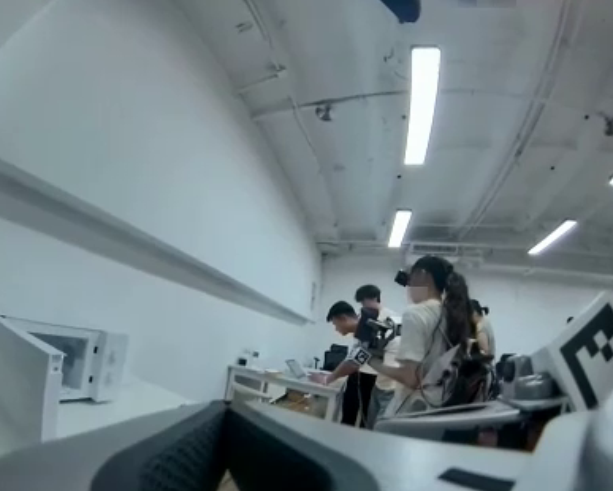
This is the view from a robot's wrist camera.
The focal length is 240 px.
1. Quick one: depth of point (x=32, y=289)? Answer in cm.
approximately 49.5 centimetres
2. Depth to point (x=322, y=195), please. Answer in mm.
approximately 3423 millimetres
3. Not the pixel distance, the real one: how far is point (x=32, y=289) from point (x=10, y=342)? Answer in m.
approximately 0.557 metres
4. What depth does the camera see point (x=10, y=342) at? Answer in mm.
approximately 191 millimetres
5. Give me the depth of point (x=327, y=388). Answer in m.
approximately 1.621 metres
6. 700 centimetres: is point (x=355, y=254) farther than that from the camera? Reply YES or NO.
NO
